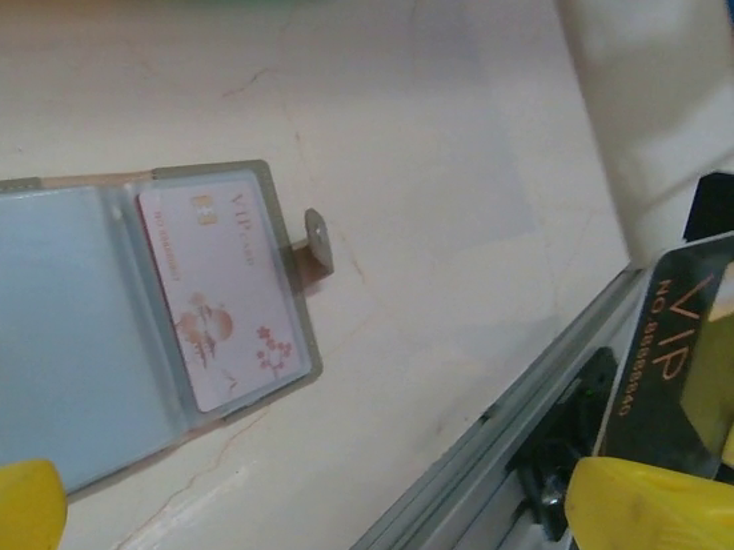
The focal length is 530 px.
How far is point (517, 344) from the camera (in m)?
0.381
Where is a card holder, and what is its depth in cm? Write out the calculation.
Position in the image: (65, 349)
Opposite edges: (83, 180), (107, 473)
Size in pixels = sqrt((107 - 83)**2 + (473 - 180)**2) = 294 px
True size ~ 10.3 cm
Depth = focal length * true size / size in pixels = 530 * 10.3 / 294 = 18.6 cm
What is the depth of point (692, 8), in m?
0.532
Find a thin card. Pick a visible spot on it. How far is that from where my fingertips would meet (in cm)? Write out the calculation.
Where the fingertips would meet: pixel (317, 484), depth ~ 9.4 cm
Thin card: pixel (223, 280), depth ~ 21.2 cm
Ahead = object depth - fingertip depth = 21.2 - 9.4 = 11.8 cm
Right of the fingertips ~ -3.6 cm
Down from the fingertips ~ -3.9 cm
Distance = sqrt(ahead**2 + right**2 + down**2) = sqrt(11.8**2 + (-3.6)**2 + (-3.9)**2) = 12.9 cm
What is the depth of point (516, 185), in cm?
41.8
